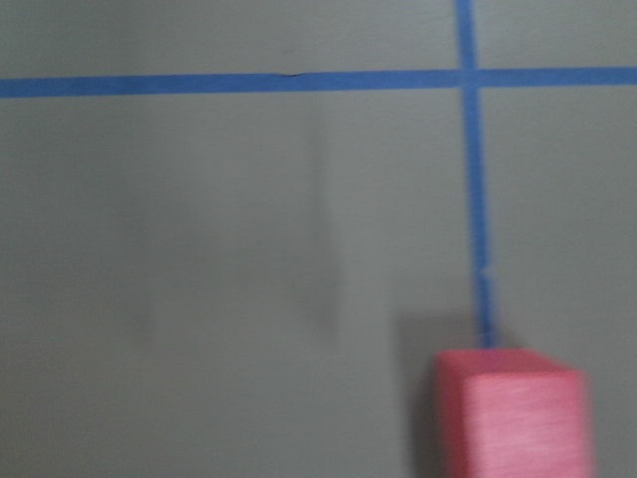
Input: What depth would a depth sensor at the camera report for point <352, 342>, in m? Round it. Digits only.
Output: 0.25
Input: What depth would a depth sensor at the camera report for point <484, 88>, in m? Round it. Digits only.
Output: 0.25
Input: What depth would a depth sensor at the camera report for point <439, 204>, in m? Round it. Digits only.
Output: 0.25
Input: What depth would a depth sensor at the camera report for point <256, 155>, in m? Round it. Digits only.
Output: 0.25
